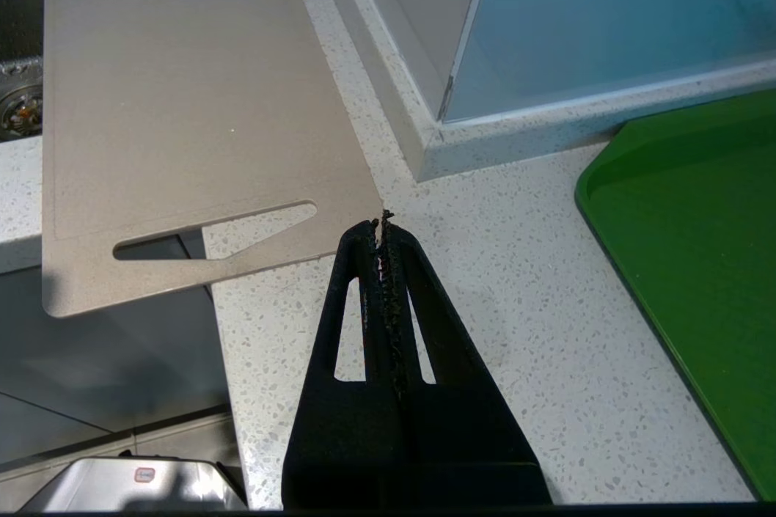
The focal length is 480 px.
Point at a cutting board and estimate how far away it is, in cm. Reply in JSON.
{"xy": [199, 130], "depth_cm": 39.6}
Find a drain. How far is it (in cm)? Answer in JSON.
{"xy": [16, 122], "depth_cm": 71.4}
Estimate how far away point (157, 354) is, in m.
0.664
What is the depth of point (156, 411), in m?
0.980
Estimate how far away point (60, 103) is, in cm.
41.1
